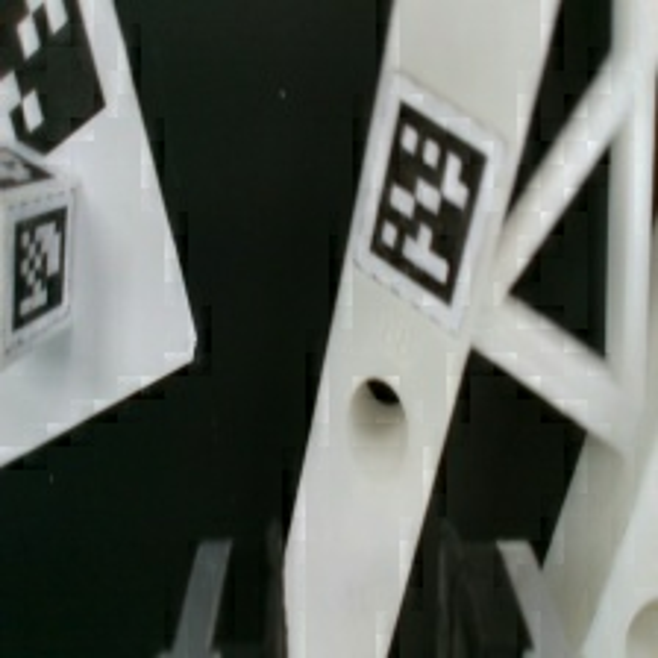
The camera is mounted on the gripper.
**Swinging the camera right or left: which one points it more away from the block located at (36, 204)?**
right

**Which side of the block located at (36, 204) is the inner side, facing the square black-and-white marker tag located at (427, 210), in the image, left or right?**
right

